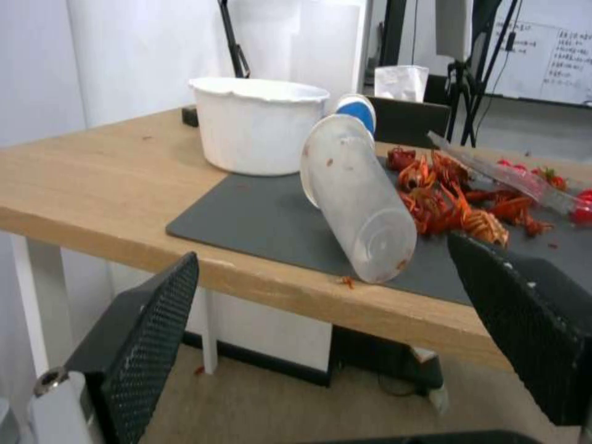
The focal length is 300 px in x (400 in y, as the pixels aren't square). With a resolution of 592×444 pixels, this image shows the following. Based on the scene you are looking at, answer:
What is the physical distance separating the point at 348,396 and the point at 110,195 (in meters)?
1.026

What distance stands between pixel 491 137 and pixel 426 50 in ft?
2.617

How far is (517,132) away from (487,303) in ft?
10.166

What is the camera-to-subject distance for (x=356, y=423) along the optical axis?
3.496 ft

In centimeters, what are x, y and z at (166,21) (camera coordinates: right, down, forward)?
(-37.9, -45.1, 87.7)

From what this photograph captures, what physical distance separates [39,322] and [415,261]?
19.40 inches

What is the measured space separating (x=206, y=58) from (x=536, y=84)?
2520 millimetres

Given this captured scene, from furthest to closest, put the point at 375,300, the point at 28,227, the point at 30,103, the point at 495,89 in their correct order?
the point at 495,89 > the point at 30,103 > the point at 28,227 > the point at 375,300

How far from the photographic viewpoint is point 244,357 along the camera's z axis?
1.235m

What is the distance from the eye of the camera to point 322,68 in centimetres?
79.6

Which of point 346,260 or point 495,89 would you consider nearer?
point 346,260

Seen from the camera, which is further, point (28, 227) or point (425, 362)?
point (425, 362)

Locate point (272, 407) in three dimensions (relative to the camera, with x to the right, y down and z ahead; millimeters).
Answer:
(-83, 498, 1086)

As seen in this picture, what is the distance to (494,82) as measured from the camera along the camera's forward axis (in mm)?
2288

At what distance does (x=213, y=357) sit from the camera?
1.208 meters

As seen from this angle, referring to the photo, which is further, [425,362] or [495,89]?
[495,89]

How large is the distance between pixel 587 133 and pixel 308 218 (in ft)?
10.384

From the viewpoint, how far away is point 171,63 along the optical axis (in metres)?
0.910

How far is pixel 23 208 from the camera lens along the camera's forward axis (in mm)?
334

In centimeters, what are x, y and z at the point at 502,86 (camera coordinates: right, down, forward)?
(160.3, -80.5, 228.5)

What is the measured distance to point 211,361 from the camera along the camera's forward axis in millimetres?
1202

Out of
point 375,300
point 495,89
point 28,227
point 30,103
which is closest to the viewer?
point 375,300

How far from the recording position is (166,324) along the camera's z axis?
0.305 feet
